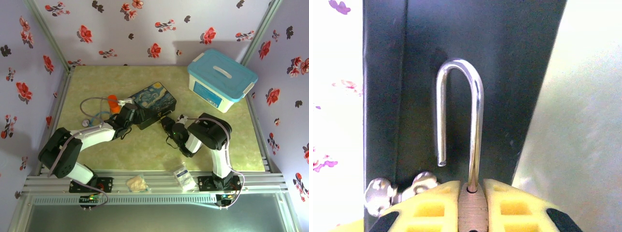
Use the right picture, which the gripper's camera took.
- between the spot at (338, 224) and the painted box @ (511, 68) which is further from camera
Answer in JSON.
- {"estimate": "spot at (338, 224)"}
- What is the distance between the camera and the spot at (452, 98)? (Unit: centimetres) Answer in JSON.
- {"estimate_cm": 8.7}
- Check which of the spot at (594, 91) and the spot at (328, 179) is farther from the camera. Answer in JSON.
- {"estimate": "spot at (328, 179)"}
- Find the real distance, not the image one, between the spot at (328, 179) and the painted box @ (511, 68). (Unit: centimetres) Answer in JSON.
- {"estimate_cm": 78.7}
